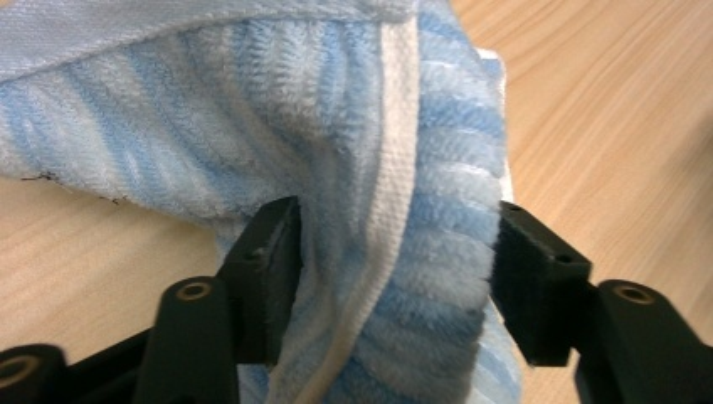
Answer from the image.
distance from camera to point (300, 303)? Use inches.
Looks like 3.3 inches.
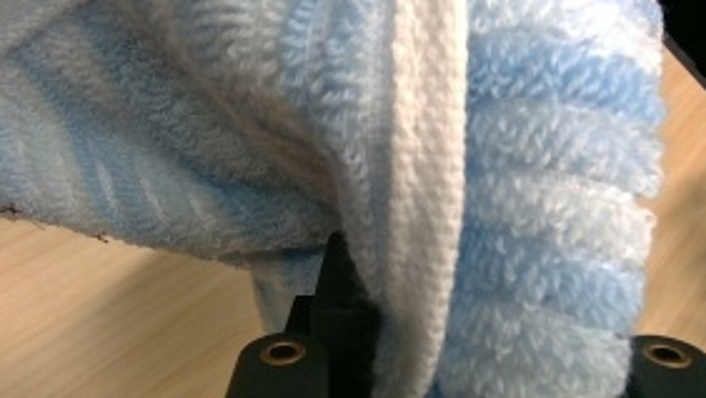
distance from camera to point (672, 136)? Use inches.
Looks like 15.3 inches.
